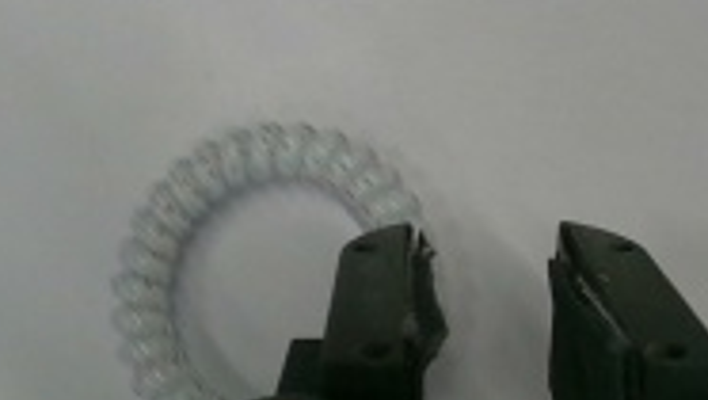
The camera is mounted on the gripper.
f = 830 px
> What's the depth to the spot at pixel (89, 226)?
Estimated at 5.5 in.
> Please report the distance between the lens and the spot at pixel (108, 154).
Around 5.6 in.
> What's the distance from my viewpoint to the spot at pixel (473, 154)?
Close to 5.2 in.
